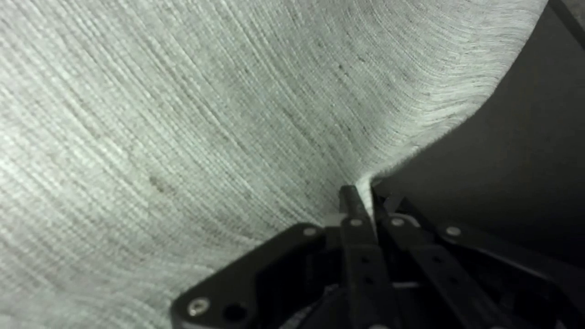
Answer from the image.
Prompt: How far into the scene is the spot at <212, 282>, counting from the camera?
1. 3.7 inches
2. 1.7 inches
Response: 1

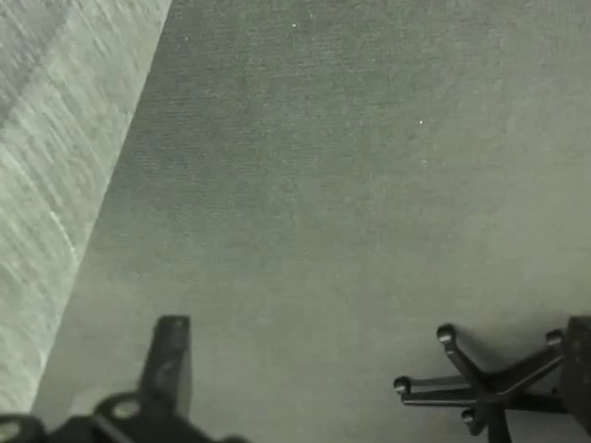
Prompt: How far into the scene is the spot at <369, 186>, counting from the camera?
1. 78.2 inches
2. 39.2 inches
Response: 1

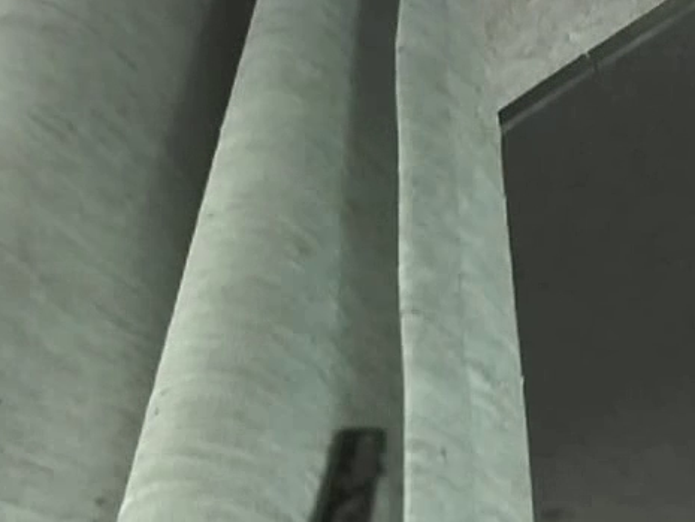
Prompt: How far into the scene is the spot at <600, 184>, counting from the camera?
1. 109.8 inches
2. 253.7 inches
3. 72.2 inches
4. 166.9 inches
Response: 3

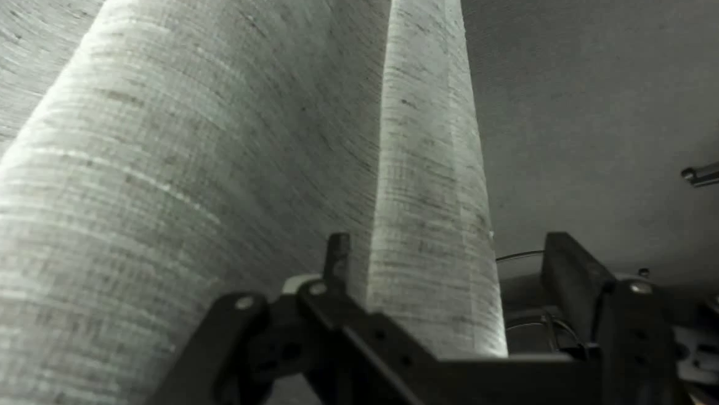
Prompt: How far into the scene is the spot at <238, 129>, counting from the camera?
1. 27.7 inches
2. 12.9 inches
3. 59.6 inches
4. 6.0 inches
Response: 4

